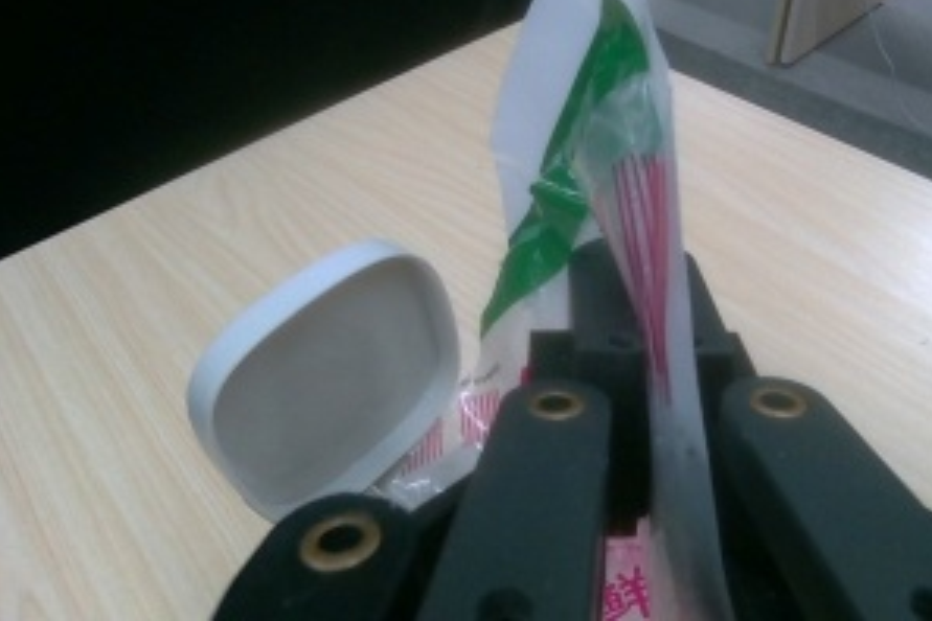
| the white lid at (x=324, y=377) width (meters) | 0.073 |
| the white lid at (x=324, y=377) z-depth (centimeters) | 18.1 |
